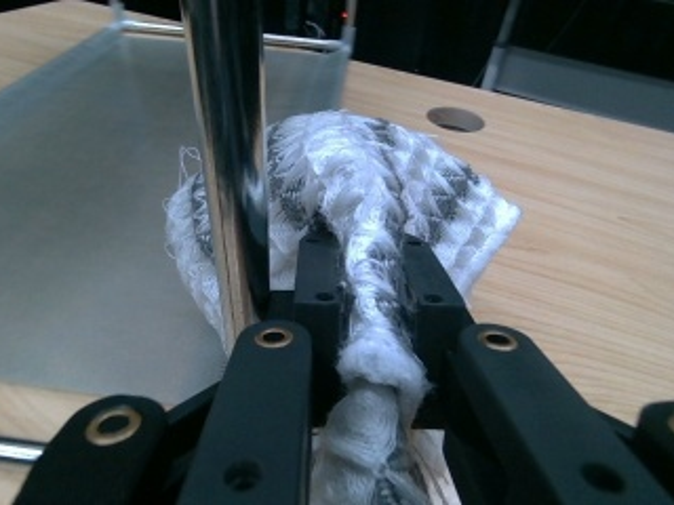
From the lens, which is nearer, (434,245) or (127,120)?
(434,245)

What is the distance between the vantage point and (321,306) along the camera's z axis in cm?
7.8

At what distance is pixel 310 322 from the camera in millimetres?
79

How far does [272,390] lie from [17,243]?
0.24 metres

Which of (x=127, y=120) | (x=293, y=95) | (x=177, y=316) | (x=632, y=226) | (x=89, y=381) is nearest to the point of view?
(x=89, y=381)

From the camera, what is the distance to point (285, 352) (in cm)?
6.9

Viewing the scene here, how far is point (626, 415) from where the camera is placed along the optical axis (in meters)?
0.19

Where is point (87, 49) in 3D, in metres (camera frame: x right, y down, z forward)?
(-0.257, -0.210, 0.460)

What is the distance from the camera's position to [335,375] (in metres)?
0.08

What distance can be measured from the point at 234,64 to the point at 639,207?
327 millimetres

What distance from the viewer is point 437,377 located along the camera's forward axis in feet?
0.27

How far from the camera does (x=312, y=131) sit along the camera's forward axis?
0.445ft

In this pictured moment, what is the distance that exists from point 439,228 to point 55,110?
0.35 m

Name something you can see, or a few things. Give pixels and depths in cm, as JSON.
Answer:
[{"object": "bunched white-and-grey checked woven cloth", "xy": [382, 198], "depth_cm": 10.7}]

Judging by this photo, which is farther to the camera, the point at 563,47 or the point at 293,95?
the point at 563,47

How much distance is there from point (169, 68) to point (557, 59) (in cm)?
140.9

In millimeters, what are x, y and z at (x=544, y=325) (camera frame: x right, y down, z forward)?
(99, 35, 222)

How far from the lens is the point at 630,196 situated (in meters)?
0.32
